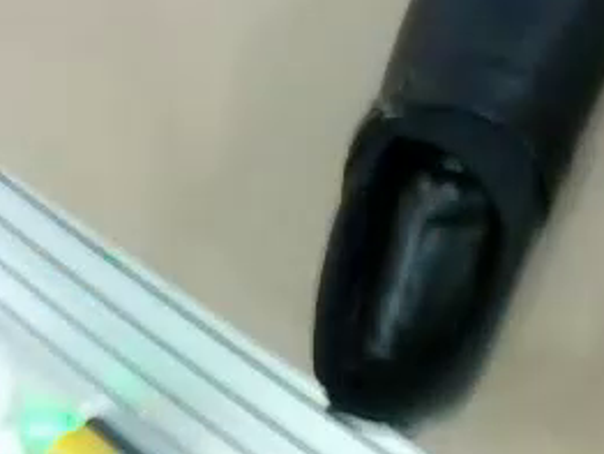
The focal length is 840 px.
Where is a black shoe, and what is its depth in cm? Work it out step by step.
Location: (512, 33)
Edges: (388, 71), (572, 151)
Size in the image = sqrt((572 - 388)^2 + (151 - 71)^2) = 201 px
True size: about 7.2 cm
Depth = focal length * true size / size in the image = 840 * 7.2 / 201 = 30.1 cm
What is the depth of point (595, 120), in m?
0.340
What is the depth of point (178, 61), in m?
0.406
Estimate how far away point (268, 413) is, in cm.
56.7
